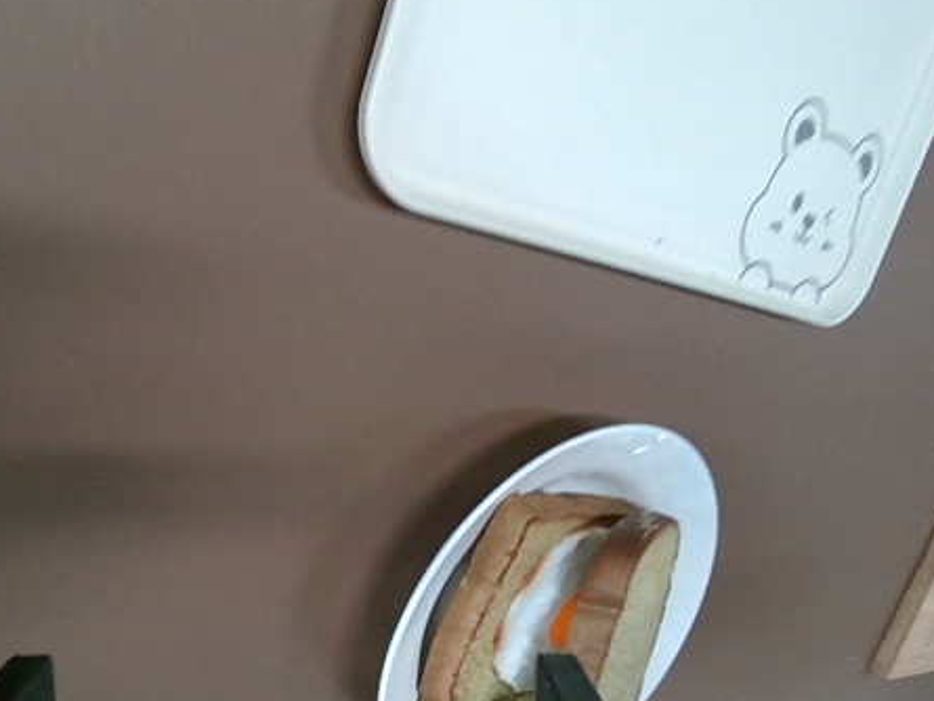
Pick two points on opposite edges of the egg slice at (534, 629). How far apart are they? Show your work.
Actual span ≈ 8.0 cm
Opposite edges: (508, 683), (584, 531)
Span in the image = √((584 − 508)² + (683 − 531)²) = 170 px
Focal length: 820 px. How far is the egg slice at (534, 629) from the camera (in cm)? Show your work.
Depth = focal length × actual span ÷ span in the image = 820 × 8.0 ÷ 170 = 38.6 cm
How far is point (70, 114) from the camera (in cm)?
23.8
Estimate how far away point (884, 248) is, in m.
0.484
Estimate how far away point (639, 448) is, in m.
0.383
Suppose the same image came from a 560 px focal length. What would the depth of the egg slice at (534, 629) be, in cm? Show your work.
Depth = focal length × actual span ÷ span in the image = 560 × 8.0 ÷ 170 = 26.4 cm
